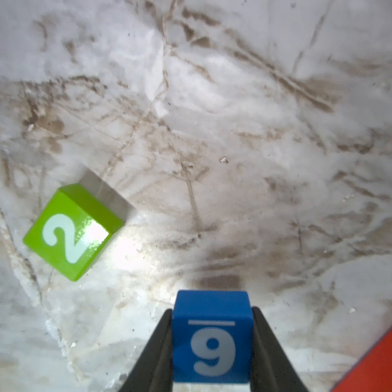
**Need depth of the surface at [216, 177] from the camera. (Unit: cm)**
10.7 cm

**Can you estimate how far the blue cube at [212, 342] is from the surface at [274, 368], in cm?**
2.5 cm

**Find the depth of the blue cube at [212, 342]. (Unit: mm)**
80 mm

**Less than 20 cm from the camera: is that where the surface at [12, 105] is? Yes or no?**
yes

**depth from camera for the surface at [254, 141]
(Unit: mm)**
103 mm

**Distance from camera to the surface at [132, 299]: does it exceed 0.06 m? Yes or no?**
yes

